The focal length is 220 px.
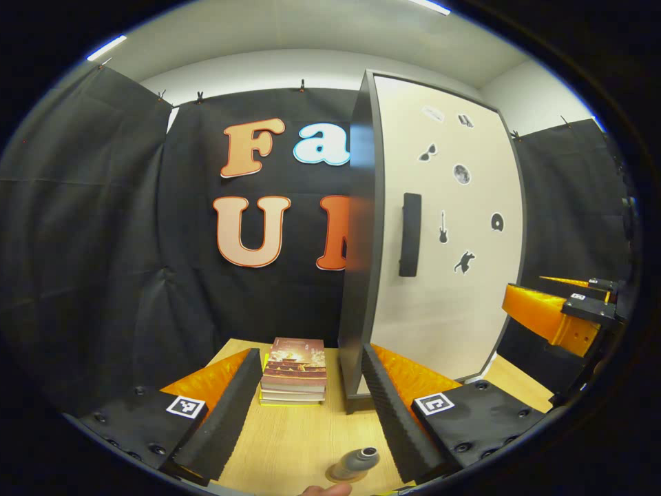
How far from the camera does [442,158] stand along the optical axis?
0.338 meters

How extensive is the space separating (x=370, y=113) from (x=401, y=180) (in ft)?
0.569

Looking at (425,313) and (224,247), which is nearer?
(425,313)

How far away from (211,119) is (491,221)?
1.150 meters

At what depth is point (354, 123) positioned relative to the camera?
1.801 feet

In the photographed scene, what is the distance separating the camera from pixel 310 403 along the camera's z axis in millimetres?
453

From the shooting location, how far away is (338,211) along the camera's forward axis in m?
0.791

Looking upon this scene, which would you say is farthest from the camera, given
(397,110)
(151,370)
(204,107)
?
(204,107)

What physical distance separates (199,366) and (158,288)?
51.9 cm

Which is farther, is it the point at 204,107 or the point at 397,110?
the point at 204,107

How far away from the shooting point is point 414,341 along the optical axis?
370mm

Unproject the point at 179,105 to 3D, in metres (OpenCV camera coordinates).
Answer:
(-0.735, -0.836, 0.669)

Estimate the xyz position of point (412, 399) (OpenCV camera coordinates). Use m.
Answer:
(0.041, 0.080, 0.074)

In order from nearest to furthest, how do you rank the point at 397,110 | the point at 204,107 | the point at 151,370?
the point at 397,110 < the point at 151,370 < the point at 204,107

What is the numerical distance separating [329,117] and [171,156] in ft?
2.391

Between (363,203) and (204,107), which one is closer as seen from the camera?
(363,203)

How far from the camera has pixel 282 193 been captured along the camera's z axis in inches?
31.36

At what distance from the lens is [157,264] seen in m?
0.682

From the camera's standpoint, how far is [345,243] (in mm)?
799

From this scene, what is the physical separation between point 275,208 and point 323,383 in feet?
2.239

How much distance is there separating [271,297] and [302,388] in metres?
0.457

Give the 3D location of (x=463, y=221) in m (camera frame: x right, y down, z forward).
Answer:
(0.249, -0.056, 0.351)

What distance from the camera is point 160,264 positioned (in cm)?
69.6
